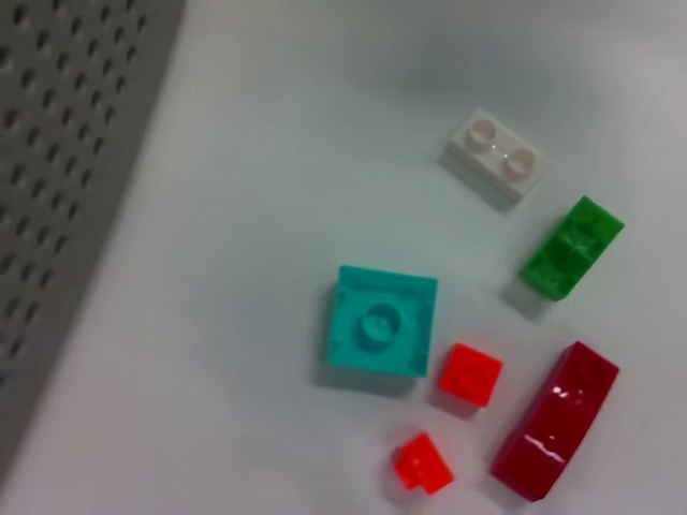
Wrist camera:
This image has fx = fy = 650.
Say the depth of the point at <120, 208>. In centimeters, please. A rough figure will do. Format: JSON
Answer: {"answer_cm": 22}
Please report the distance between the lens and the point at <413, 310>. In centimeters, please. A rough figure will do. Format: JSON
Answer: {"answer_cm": 21}
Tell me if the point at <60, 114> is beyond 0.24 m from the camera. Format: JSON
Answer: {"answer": false}
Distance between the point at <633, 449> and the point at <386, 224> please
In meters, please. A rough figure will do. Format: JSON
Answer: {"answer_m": 0.11}
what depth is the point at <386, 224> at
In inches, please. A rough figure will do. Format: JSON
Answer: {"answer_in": 9}
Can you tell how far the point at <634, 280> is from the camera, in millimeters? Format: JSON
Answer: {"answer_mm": 217}
